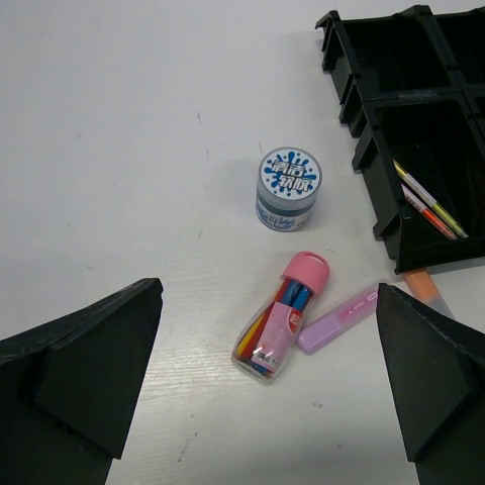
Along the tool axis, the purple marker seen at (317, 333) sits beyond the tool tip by 9.7 centimeters.
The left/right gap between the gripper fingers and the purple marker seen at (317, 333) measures 3.9 centimeters to the right.
